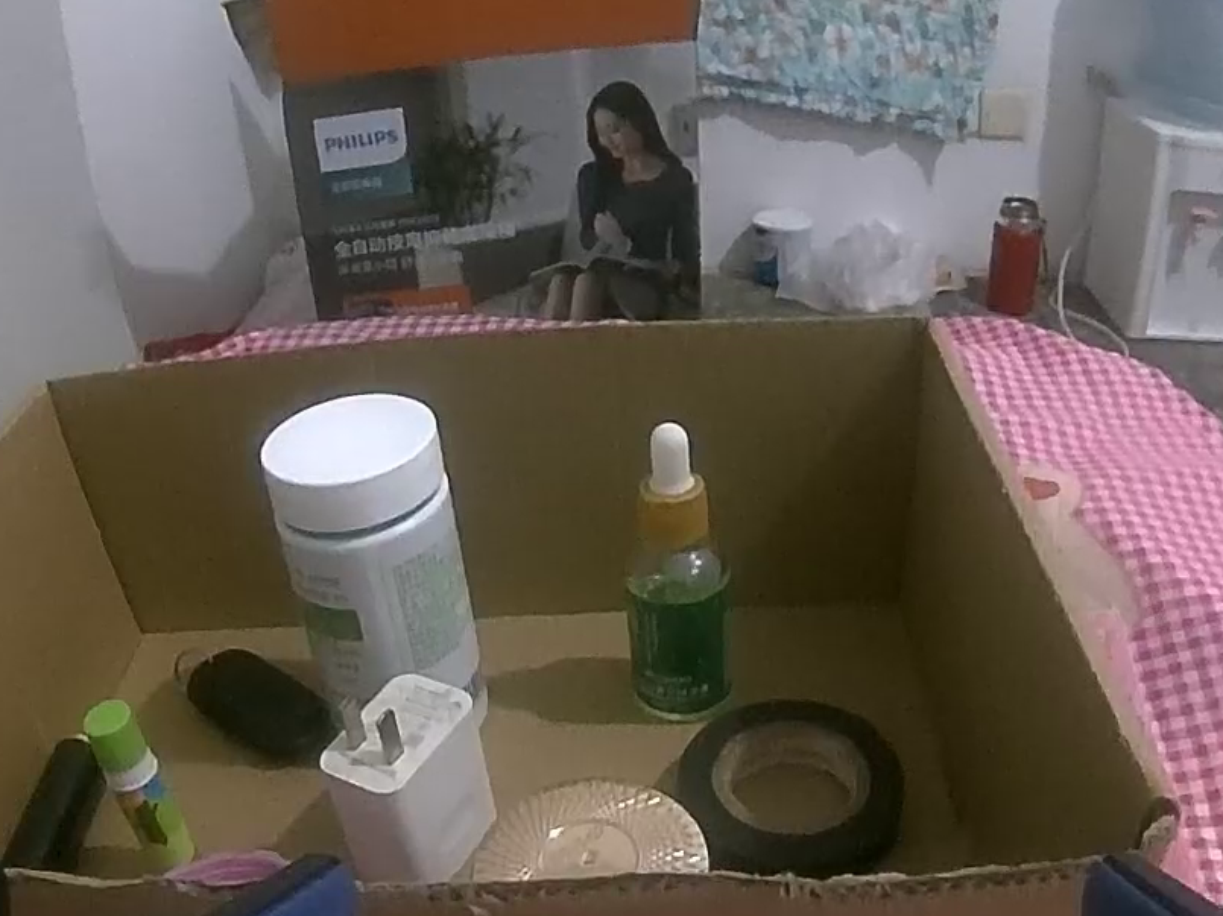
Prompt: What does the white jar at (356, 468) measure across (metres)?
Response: 0.050

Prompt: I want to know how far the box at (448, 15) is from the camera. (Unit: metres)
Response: 0.998

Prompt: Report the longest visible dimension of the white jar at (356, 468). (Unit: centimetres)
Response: 8.4

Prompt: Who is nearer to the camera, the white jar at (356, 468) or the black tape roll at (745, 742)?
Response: white jar

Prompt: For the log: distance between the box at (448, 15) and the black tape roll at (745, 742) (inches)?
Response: 37.0

